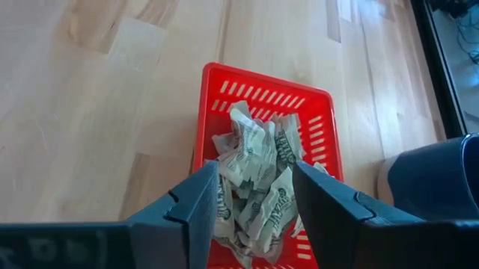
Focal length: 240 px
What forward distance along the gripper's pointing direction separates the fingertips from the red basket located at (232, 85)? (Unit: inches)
That'd be 3.8in.

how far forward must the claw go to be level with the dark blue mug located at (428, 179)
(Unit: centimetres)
About 9.2cm, forward only.

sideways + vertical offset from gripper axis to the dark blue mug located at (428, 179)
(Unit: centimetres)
Move 16.0cm right and 5.9cm down.

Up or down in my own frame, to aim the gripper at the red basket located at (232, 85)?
Move up.

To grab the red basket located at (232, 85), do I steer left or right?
My answer: left.

